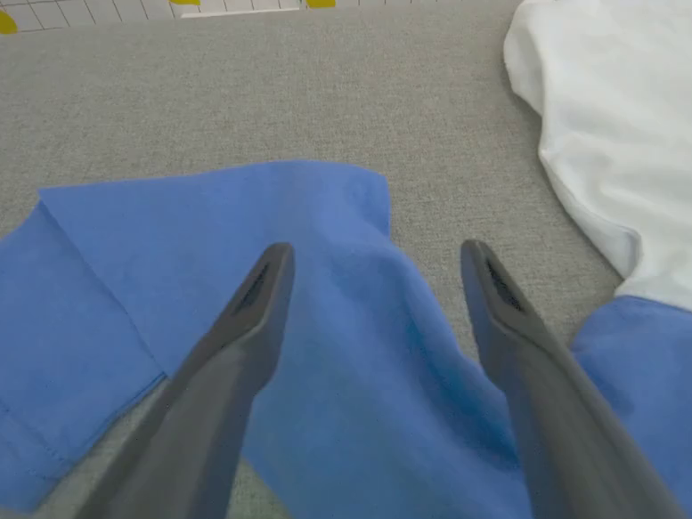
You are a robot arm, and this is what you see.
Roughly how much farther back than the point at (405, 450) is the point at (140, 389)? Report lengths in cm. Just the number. 2.3
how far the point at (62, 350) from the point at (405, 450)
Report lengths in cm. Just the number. 12.7
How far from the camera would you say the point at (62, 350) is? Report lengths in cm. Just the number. 16.4
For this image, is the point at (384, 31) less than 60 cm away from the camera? Yes
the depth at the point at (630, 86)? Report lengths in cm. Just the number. 21.6
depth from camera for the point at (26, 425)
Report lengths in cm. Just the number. 14.9
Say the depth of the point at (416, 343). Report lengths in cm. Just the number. 14.9
